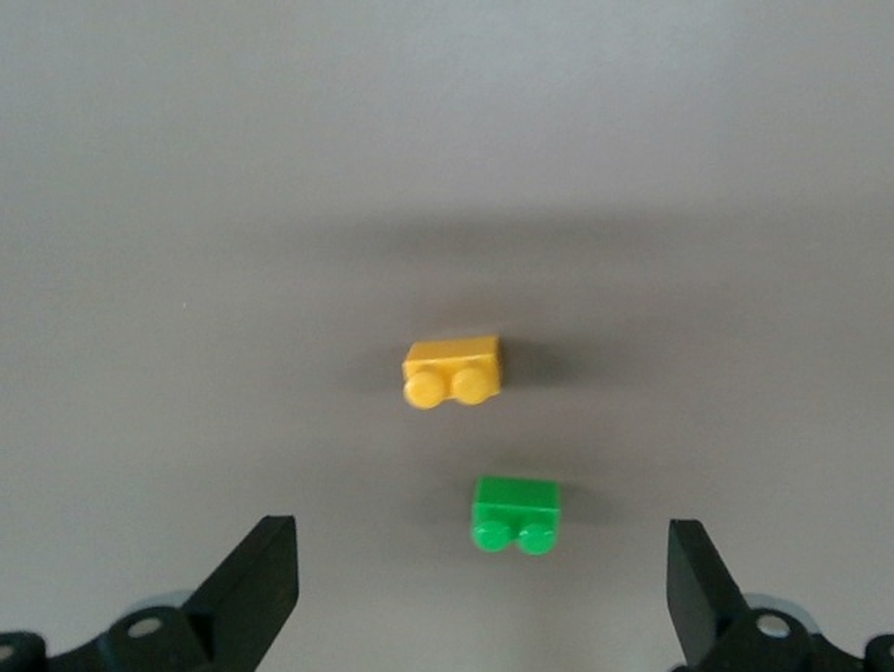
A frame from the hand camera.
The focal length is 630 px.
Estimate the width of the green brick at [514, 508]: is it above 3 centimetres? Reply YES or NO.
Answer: YES.
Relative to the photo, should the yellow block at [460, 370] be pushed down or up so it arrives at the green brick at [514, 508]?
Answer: Down.
